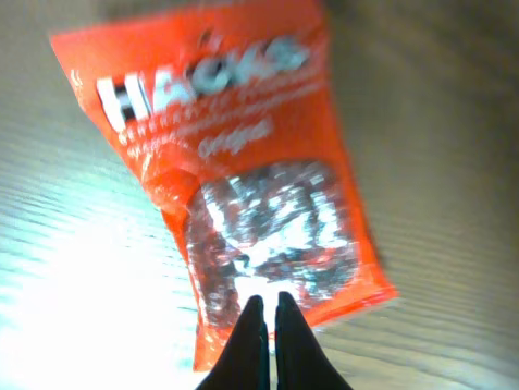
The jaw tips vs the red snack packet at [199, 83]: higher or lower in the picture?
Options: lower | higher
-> lower
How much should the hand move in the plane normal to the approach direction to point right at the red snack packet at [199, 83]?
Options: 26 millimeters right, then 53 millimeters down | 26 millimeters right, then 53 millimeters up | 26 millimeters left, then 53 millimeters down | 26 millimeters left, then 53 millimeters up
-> 26 millimeters left, then 53 millimeters up
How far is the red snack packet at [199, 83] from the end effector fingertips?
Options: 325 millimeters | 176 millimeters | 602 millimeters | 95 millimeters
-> 95 millimeters
